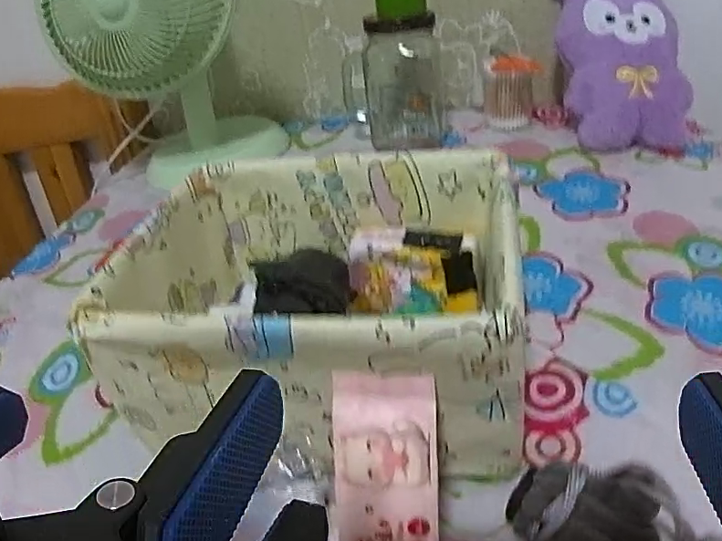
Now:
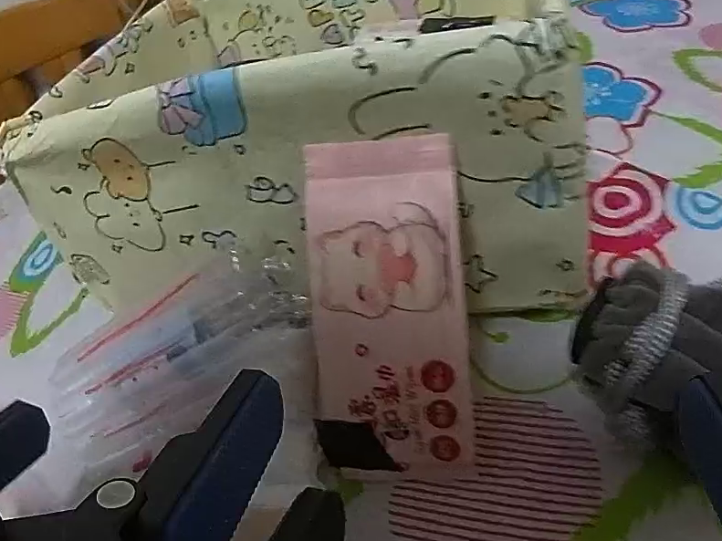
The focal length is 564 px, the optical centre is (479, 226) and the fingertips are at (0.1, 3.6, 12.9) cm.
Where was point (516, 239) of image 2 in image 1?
[472, 437]
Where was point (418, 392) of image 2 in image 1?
[405, 536]
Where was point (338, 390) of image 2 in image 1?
[350, 533]
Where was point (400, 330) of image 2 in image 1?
[395, 498]
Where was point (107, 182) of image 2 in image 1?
[170, 367]
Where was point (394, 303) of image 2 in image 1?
[392, 481]
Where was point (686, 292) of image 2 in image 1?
[585, 480]
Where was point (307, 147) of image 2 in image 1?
[335, 375]
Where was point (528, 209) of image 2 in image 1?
[482, 420]
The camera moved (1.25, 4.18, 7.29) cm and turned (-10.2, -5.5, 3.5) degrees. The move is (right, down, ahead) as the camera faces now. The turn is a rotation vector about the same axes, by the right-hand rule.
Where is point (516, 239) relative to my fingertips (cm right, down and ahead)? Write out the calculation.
Same point in image 1: (472, 437)
Lens distortion: too large to triangulate
Depth ≈ 15.8 cm
Right of the camera = (x − centre x) × depth / focal length = (516 − 479) × 15.8 / 564 = 1.0 cm
Down from the camera = (y − centre y) × depth / focal length = (239 − 226) × 15.8 / 564 = 0.4 cm
Offset = (right, down, depth) − fingertips = (1.0, 0.4, 15.8) − (0.1, 3.6, 12.9) = (0.9, -3.2, 2.9) cm
Between the fingers? no
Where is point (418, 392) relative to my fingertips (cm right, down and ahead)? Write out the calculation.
Same point in image 1: (405, 536)
Lens distortion: too large to triangulate
Depth ≈ 13.8 cm
Right of the camera ≈ -1.6 cm
Down from the camera ≈ 4.2 cm
Offset = (right, down, depth) − fingertips = (-1.6, 4.2, 13.8) − (0.1, 3.6, 12.9) = (-1.7, 0.6, 0.9) cm
Between the fingers? maybe
